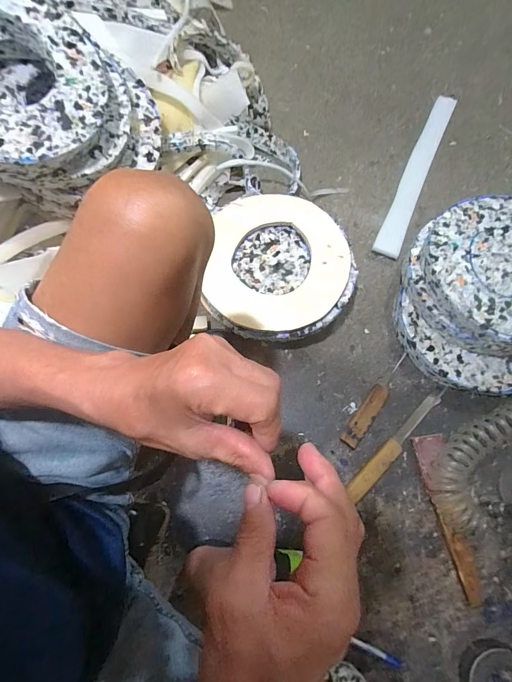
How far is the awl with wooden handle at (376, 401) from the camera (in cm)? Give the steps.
Opposite edges: (405, 352), (345, 445)
True size ≈ 21.4 cm
Apparent size = sqrt((405 - 345)^2 + (445 - 352)^2) = 111 px
Focal length ≈ 340 px
Depth = focal length * true size / apparent size = 340 * 21.4 / 111 = 65.5 cm
